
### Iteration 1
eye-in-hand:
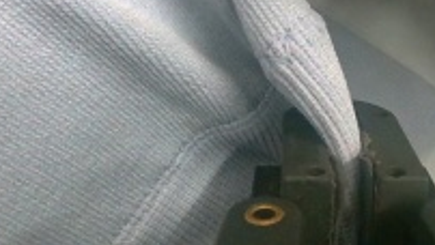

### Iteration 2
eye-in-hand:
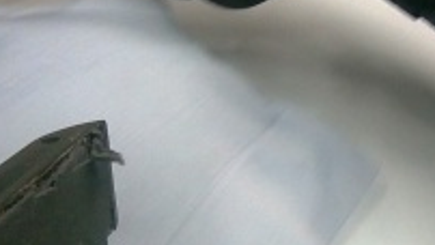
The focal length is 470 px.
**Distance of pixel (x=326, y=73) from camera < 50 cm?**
yes

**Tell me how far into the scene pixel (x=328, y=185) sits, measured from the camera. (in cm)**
22.3 cm

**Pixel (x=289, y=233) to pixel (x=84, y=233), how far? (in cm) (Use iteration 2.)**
12.7 cm

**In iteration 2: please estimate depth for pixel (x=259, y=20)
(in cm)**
32.4 cm

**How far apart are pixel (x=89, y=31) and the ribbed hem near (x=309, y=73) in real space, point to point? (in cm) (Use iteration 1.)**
5.6 cm

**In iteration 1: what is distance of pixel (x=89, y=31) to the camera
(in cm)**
11.9 cm

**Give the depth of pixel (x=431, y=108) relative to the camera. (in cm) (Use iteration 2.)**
28.0 cm

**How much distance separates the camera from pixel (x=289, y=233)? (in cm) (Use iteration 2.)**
19.7 cm

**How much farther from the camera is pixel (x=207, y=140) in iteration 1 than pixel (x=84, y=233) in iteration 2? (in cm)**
4.2 cm

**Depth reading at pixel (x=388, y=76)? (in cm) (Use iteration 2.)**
29.7 cm

